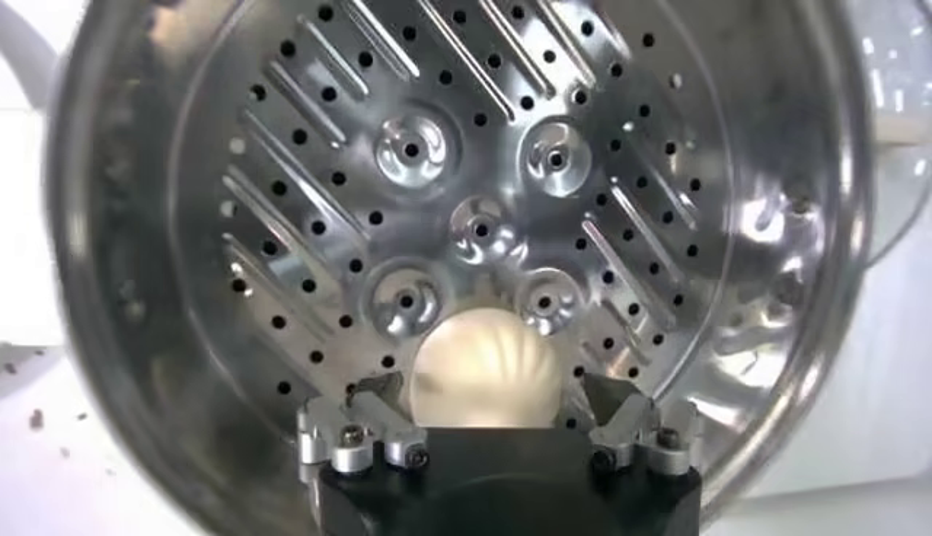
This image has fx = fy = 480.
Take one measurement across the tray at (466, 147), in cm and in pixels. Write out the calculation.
Real span ~ 31.7 cm
Edges: (60, 267), (864, 267)
Apparent span = 864 - 60 = 804 px
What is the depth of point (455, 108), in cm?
23.6
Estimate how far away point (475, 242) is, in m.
0.249
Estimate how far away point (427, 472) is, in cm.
14.4
